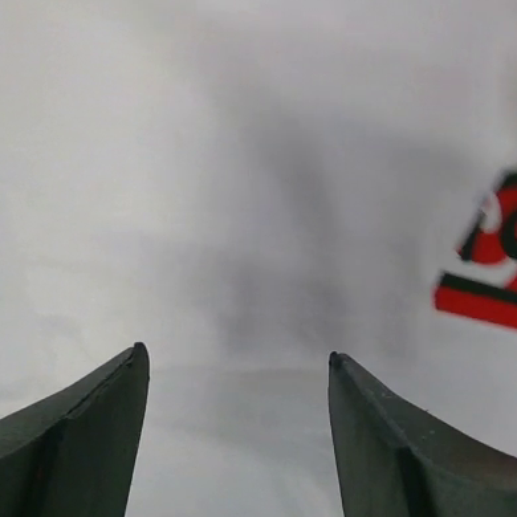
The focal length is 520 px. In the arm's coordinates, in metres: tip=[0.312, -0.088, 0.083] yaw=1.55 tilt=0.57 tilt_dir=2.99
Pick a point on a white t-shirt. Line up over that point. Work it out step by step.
White t-shirt: pixel (414, 176)
Where the gripper would land: (231, 289)
Gap right in the image ≈ 0.072 m
Gap up in the image ≈ 0.047 m
Image right, in the arm's axes = (cos(yaw), sin(yaw)) = (cos(1.55), sin(1.55)) = (0.021, 1.000)
Image up, in the arm's axes = (-sin(yaw), cos(yaw)) = (-1.000, 0.021)
Move = gap right × image right + gap up × image up = 0.072 × (0.021, 1.000) + 0.047 × (-1.000, 0.021) = (-0.045, 0.073) m
Goal = tip + move = (0.312, -0.088) + (-0.045, 0.073) = (0.267, -0.015) m
Length of the move = √((-0.045)² + 0.073²) = 0.086 m
Already lined up (within 0.02 m)? 0.086 ≥ 0.02, so no
